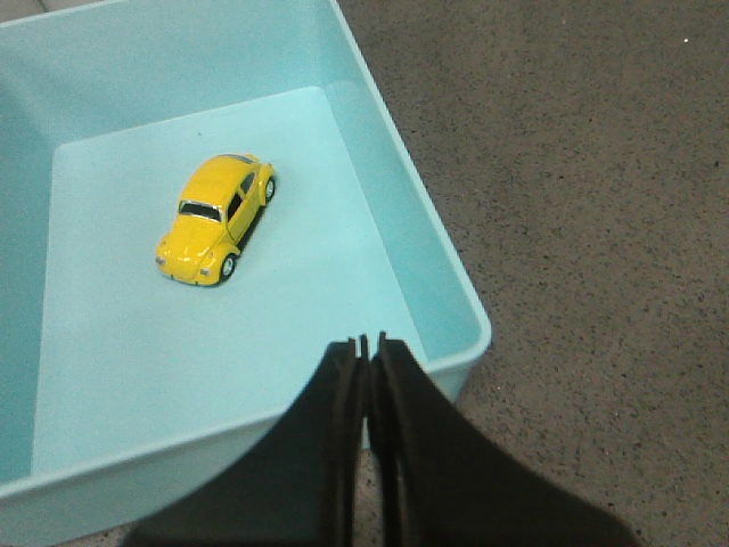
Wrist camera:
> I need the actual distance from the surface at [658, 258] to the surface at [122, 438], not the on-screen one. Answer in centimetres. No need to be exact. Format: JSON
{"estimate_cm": 34}
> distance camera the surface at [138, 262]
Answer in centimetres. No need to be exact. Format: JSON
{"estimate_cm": 38}
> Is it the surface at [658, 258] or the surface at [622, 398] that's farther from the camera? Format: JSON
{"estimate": "surface at [658, 258]"}
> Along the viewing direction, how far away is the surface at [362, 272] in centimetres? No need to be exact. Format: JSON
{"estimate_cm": 36}
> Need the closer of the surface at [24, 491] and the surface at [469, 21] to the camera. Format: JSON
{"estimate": "surface at [24, 491]"}
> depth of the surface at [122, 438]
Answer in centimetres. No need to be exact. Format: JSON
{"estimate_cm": 31}
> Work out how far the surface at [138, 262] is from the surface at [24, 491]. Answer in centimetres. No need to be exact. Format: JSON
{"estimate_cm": 20}
